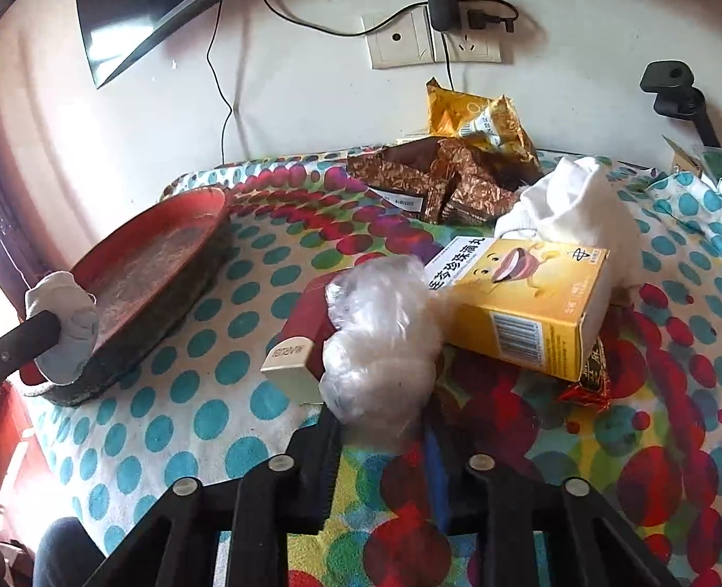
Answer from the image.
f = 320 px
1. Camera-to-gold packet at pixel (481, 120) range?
19 centimetres
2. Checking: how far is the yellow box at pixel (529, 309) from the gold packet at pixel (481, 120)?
16 centimetres
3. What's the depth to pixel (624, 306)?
14 centimetres
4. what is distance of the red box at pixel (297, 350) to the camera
13 centimetres
